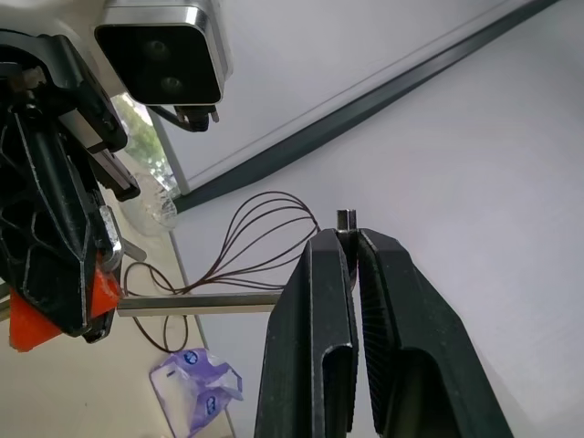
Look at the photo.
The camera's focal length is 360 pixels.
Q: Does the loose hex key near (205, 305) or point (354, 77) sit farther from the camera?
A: Point (354, 77).
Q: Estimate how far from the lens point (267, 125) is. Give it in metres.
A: Roughly 0.909 m.
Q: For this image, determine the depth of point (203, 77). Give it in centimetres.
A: Roughly 14.1 cm.
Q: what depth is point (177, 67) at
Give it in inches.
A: Roughly 5.3 in.
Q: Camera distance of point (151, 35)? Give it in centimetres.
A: Roughly 12.1 cm.
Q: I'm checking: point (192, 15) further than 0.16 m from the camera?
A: No.
